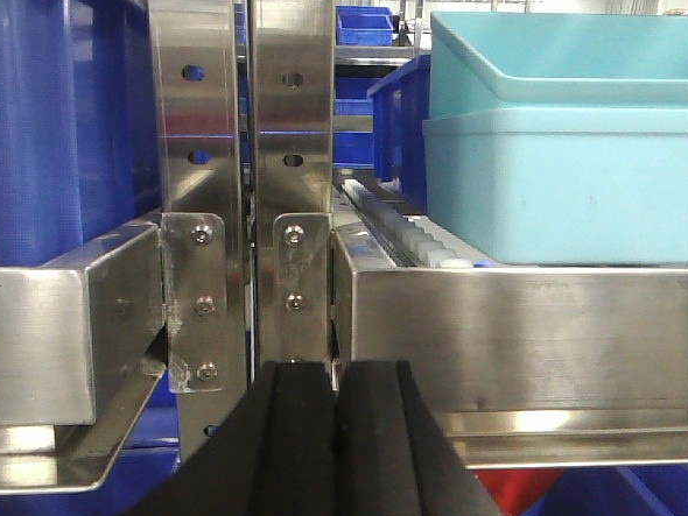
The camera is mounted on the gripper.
What is the depth value of the point at 216,263?
(a) 21.8 cm
(b) 37.3 cm
(c) 63.7 cm
(d) 108.9 cm
-> b
Which object, the point at 370,384 or the point at 356,287, has more distance to the camera?
(a) the point at 356,287
(b) the point at 370,384
-> a
Tell me which of the point at 165,193 and the point at 89,368 sits nearer to the lens.
(a) the point at 89,368
(b) the point at 165,193
-> a
Taking depth into account, what's the distance between the point at 356,287 and the point at 216,263?
(a) 6.8 cm
(b) 13.9 cm
-> b
So how far away from us is the point at 506,403 in this picture?
(a) 19.4 cm
(b) 27.9 cm
-> b
From this vantage point, how far off is the point at 119,258?
(a) 28.6 cm
(b) 15.7 cm
-> a
Report the point-to-point distance between the point at 89,368 and the point at 119,258.
(a) 6.3 cm
(b) 2.5 cm
(c) 4.0 cm
-> a
Tell me the distance between the point at 506,403 and the point at 370,384.
(a) 27.9 cm
(b) 19.7 cm
-> b
